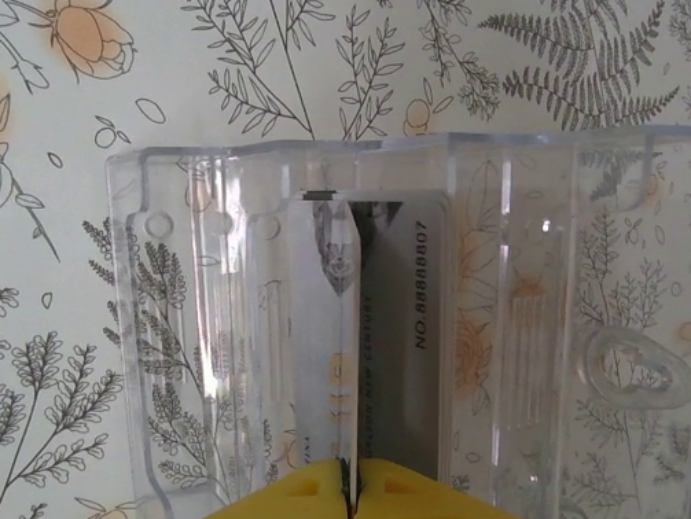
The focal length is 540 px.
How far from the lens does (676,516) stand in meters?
0.28

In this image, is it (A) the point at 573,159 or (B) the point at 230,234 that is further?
(A) the point at 573,159

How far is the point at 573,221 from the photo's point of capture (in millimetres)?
224

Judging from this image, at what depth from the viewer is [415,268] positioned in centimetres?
10.0

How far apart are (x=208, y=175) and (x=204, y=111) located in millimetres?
17

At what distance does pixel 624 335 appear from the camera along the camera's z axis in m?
0.24

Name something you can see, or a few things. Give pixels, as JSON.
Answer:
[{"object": "thin credit card", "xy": [329, 326]}, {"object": "clear tray", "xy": [614, 367]}]

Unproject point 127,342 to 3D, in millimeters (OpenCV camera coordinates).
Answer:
(-61, 23, 148)

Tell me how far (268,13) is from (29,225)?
8.7 cm

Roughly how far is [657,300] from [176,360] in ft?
0.71

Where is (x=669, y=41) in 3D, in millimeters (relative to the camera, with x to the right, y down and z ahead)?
(139, -93, 233)

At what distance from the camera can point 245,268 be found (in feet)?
0.52

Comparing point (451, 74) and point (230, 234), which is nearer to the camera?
point (230, 234)

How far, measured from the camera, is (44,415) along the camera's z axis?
0.14 m

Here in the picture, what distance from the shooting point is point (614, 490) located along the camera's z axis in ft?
0.83

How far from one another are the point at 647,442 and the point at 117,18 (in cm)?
28.5

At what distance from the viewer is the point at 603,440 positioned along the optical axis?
24.5 centimetres

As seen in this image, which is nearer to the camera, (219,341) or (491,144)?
(219,341)
